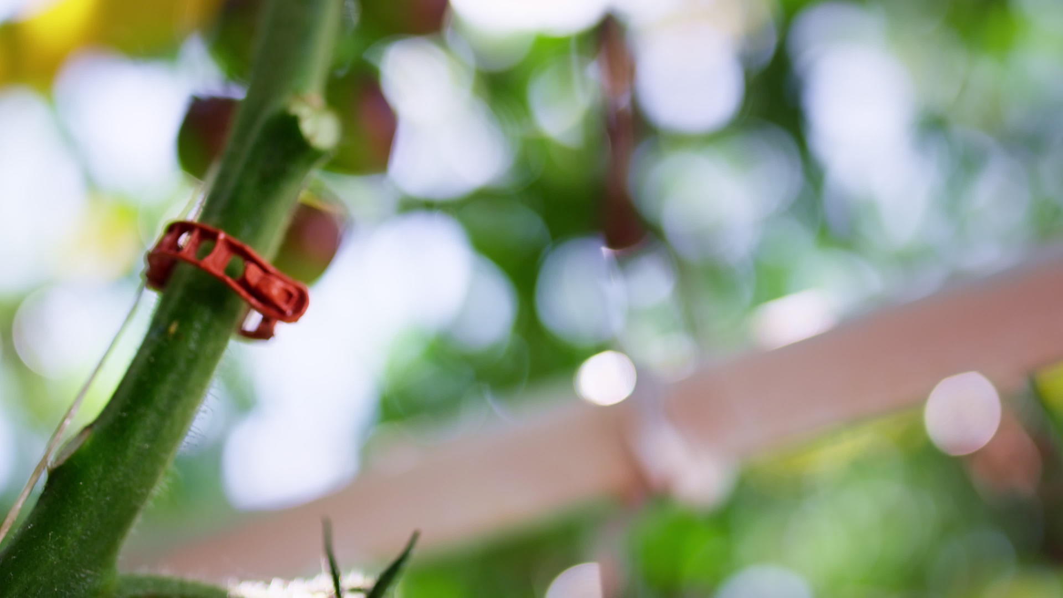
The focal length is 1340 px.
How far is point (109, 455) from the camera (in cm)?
21.5
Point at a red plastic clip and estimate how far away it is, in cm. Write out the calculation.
Location: (215, 263)
Opposite edges: (161, 237), (304, 312)
Size in the image = √((304 - 161)² + (312 - 237)²) = 161 px
Physical size ≈ 2.7 cm
Depth = focal length × physical size / size in the image = 1340 × 2.7 / 161 = 22.5 cm
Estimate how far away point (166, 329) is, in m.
0.223
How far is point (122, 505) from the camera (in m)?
0.215
